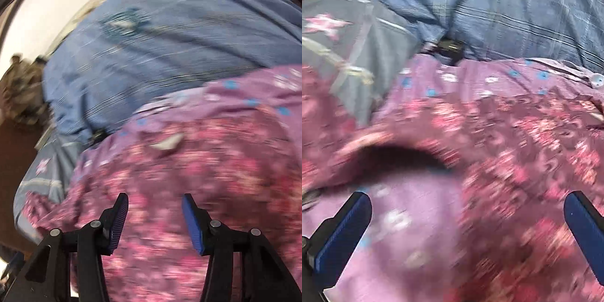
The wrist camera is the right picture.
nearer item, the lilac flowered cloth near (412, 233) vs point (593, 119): the lilac flowered cloth near (412, 233)
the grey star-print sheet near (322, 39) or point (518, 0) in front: the grey star-print sheet near (322, 39)
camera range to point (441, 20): 427 mm
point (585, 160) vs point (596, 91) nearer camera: point (585, 160)
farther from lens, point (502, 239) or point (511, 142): point (511, 142)
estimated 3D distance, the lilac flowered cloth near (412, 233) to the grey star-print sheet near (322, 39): 323 mm
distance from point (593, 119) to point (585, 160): 100 mm
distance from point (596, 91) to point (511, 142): 263 mm
